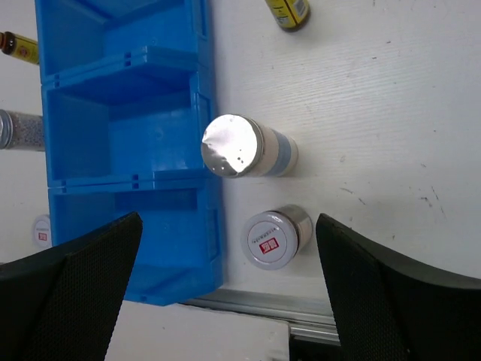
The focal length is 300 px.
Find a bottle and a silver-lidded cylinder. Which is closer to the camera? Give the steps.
Bottle: at (22, 48), depth ~ 48.0 cm
Silver-lidded cylinder: at (241, 147), depth ~ 26.0 cm
Comparison: 26.0 < 48.0
Closer: silver-lidded cylinder
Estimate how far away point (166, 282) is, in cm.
40.3
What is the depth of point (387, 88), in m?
0.342
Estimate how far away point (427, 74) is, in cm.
32.5
